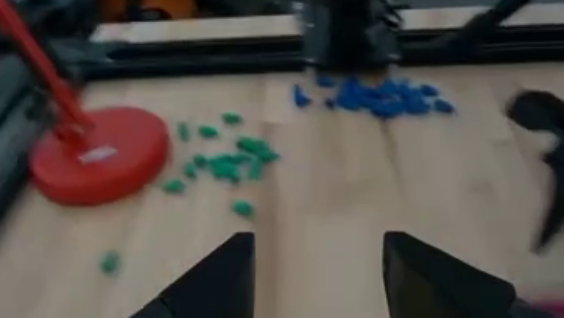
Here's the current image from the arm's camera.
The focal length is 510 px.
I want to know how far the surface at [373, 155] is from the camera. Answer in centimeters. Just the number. 54.3
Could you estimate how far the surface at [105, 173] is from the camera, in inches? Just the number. 20.0
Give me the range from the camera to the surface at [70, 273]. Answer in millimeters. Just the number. 441
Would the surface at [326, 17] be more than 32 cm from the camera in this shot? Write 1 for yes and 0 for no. 1
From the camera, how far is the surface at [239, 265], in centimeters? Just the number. 8.5
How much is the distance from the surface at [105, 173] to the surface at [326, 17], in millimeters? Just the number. 349
